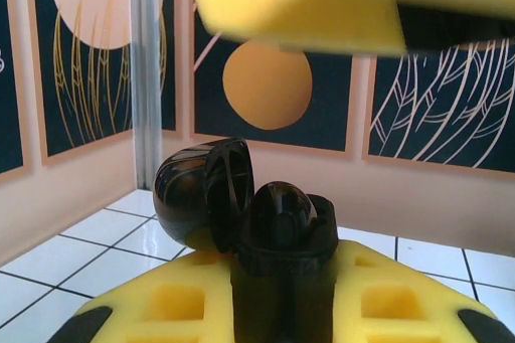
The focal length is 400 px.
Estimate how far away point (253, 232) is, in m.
0.077
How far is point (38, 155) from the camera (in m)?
0.599
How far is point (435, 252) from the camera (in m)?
0.604
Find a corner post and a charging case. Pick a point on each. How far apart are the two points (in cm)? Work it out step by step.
Corner post: pixel (145, 26), depth ~ 77.7 cm
Charging case: pixel (283, 295), depth ~ 6.9 cm
Gap across the image ~ 33.7 cm
Depth gap = 77.7 - 6.9 = 70.8 cm
Straight-line distance = sqrt(gap across the image**2 + depth gap**2) = sqrt(33.7**2 + 70.8**2) = 78.4 cm
